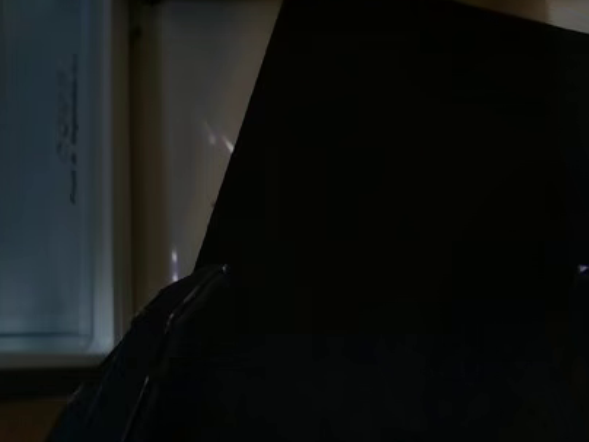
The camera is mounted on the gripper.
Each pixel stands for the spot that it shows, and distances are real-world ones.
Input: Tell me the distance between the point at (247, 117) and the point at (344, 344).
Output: approximately 32.7 cm
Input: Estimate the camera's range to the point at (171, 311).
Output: approximately 8.9 cm
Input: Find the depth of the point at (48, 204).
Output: approximately 57.8 cm
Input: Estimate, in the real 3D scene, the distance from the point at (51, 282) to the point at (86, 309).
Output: approximately 7.1 cm
